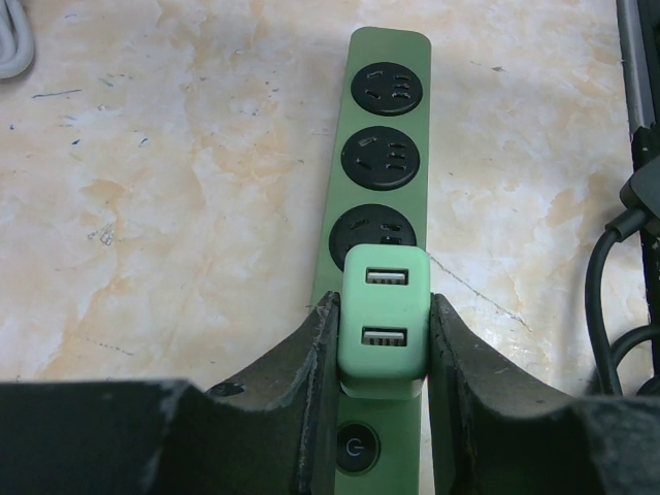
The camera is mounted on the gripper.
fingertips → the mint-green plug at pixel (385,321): 2.6cm
